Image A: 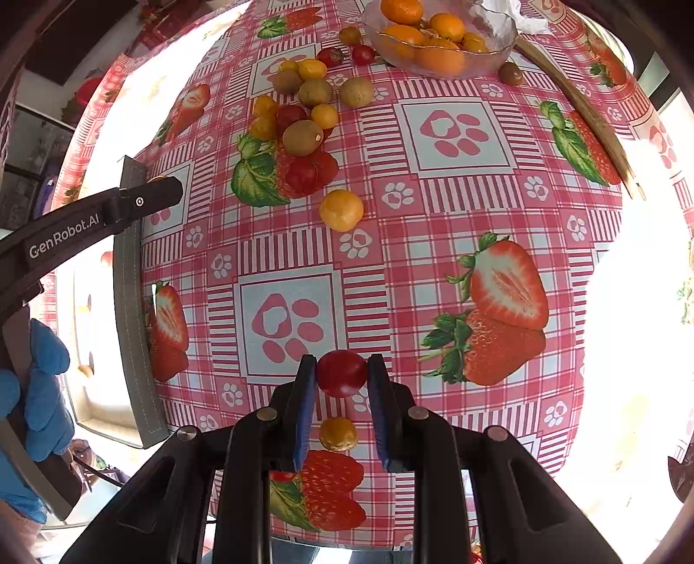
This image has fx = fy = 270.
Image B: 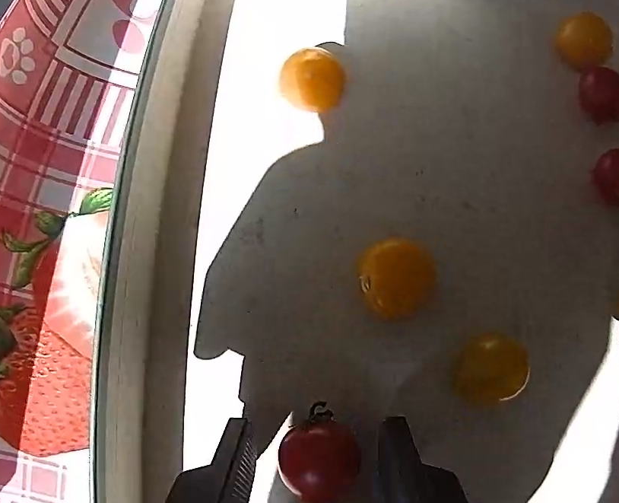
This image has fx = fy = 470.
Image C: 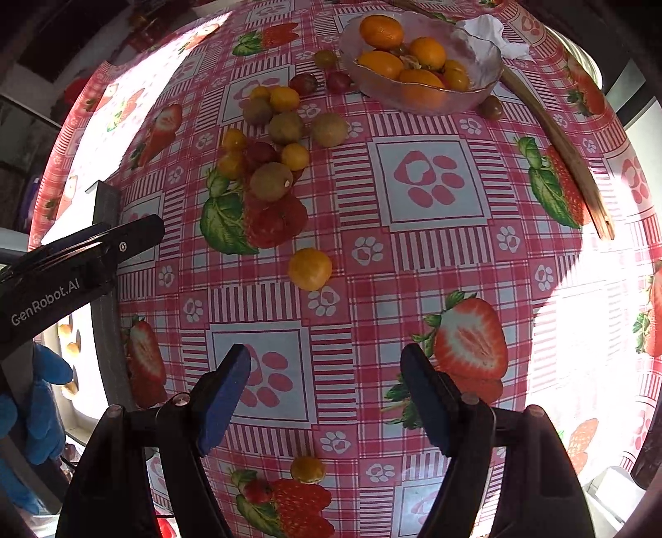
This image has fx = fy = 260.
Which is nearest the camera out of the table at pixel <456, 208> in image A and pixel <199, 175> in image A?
the table at pixel <456, 208> in image A

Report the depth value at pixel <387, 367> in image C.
14.4 centimetres

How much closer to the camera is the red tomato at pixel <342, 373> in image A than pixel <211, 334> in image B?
2.0 centimetres

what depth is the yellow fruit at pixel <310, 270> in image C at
13.9 centimetres

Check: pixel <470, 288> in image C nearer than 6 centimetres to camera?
no

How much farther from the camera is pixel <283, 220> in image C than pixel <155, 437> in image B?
2.9 centimetres

